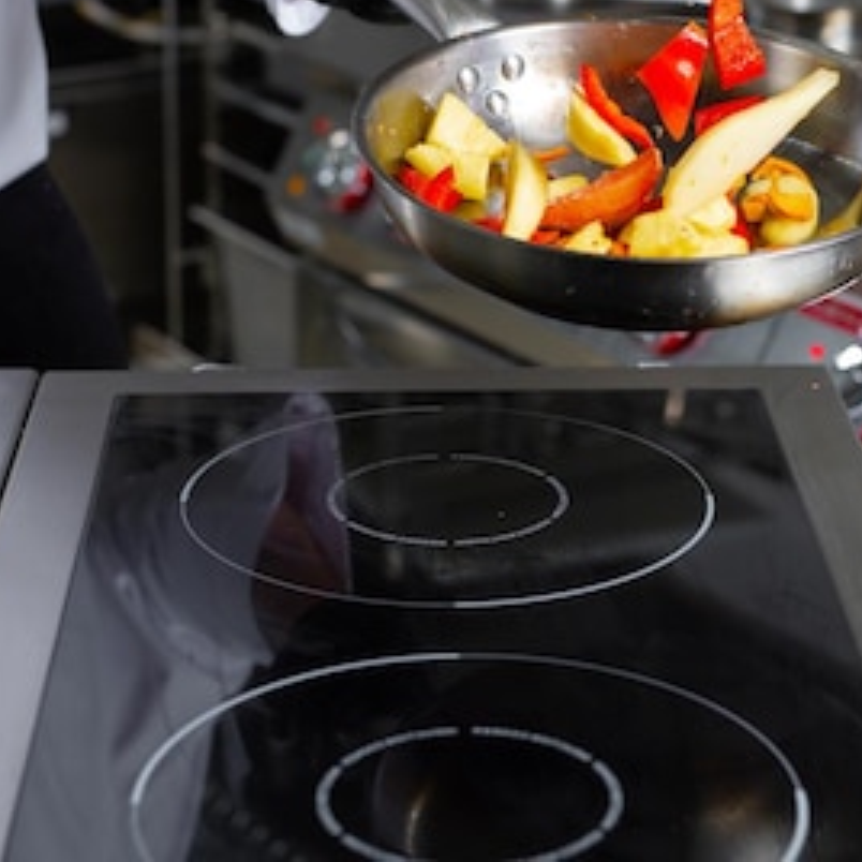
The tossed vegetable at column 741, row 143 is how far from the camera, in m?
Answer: 1.890 m
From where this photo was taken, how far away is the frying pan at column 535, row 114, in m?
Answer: 1.992 m
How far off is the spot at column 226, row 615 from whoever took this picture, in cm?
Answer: 177.1 cm
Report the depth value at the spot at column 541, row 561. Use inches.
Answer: 71.9 in
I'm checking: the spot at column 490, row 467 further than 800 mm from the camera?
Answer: yes
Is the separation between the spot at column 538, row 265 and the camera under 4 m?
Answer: yes
